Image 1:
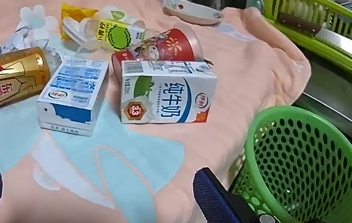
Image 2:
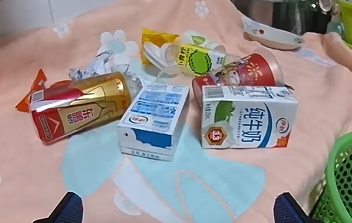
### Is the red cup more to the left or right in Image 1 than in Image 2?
left

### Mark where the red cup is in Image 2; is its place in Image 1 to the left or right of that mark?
left

